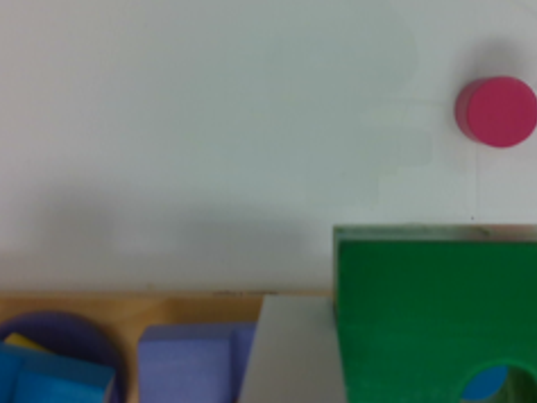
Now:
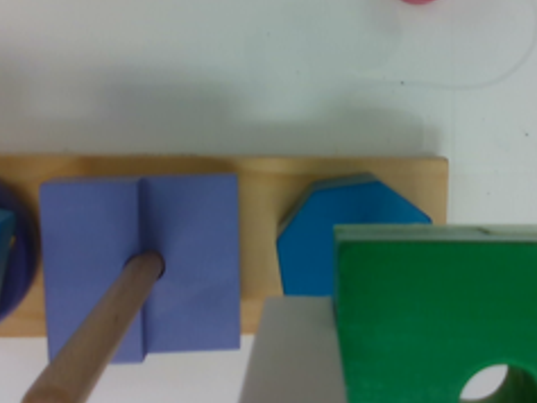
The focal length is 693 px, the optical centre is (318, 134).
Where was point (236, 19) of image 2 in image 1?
[314, 160]
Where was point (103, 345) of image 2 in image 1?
out of view
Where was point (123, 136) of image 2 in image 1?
[205, 273]
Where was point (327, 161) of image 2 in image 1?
hidden
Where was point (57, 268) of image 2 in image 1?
out of view
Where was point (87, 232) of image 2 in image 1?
[181, 386]
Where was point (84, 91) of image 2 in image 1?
[169, 230]
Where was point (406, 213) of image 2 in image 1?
hidden
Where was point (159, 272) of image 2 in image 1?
out of view
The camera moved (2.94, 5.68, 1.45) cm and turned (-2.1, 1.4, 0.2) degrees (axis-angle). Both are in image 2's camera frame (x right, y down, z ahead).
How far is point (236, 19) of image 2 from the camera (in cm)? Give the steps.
Same point in image 1: (314, 160)
Lens distortion: small
Corrected for the turn = (314, 160) rotated by (2.1, -1.4, -0.2) degrees = (297, 135)
Shift in y = 135 − 19 = 116 px
Pixels from centre = 135 − 134 = 1 px
Depth = (focal length × move down − pixels from centre × move ahead) ÷ shift = (693 × 5.68 − 1 × 1.45) ÷ 116 = (3936.24 − 1.45) ÷ 116 = 3934.79 ÷ 116 = 33.9 cm
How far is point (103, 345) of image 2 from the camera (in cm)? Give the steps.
Same point in image 1: out of view, so can't triangulate
Depth by eye ≈ 20.7 cm
